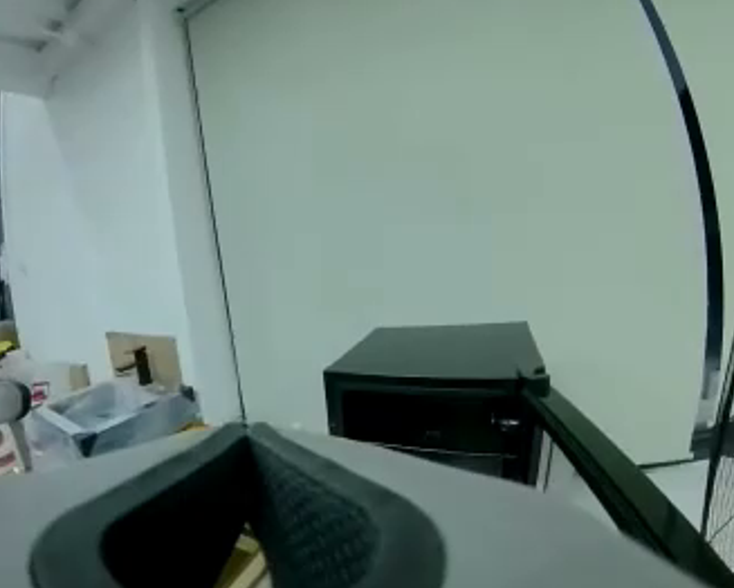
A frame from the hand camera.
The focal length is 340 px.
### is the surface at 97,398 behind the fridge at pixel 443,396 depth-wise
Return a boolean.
true

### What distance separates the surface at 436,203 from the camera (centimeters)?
108.3 cm

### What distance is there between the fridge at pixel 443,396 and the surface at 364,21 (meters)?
1.196 m

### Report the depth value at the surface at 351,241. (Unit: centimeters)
118.5 cm

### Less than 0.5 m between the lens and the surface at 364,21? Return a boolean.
false

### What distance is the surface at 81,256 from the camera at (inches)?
54.6 in

